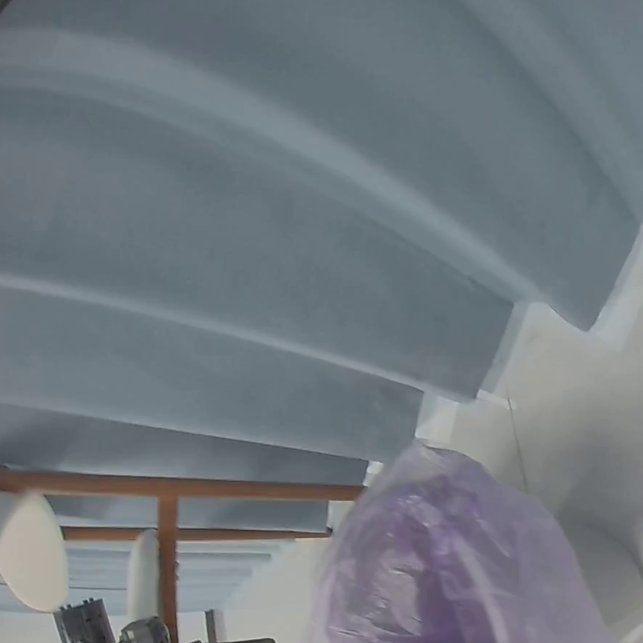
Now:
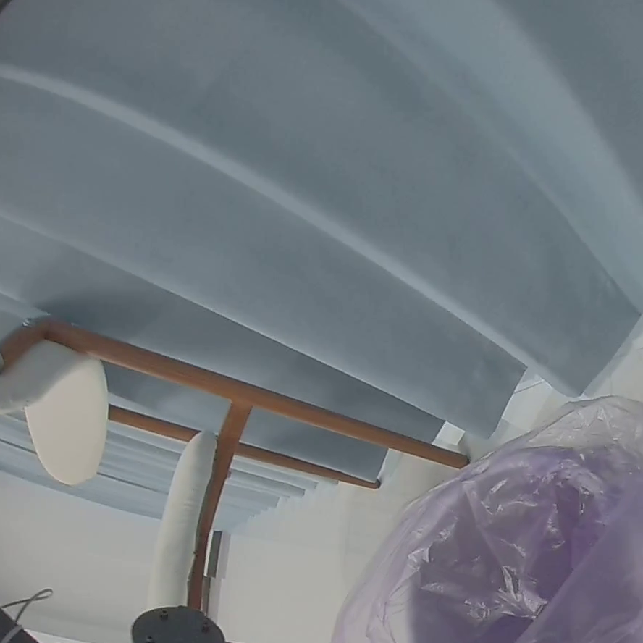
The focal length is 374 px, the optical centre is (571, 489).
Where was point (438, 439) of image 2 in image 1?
[367, 479]
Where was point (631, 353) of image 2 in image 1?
[518, 346]
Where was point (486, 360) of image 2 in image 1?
[382, 390]
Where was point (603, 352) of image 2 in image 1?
[485, 354]
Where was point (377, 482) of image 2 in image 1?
[329, 531]
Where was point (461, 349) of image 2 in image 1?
[352, 388]
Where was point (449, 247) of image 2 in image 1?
[289, 306]
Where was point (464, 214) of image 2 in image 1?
[293, 271]
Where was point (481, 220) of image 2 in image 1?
[312, 270]
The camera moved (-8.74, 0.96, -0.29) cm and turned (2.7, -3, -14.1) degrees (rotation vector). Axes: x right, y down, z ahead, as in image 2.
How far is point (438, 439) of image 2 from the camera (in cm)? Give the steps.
Match in image 1: (367, 479)
Lens distortion: too large to triangulate
Depth by eye ~ 72.2 cm
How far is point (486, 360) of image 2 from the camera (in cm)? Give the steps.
Match in image 1: (382, 390)
Lens distortion: too large to triangulate
Depth by eye ~ 53.1 cm
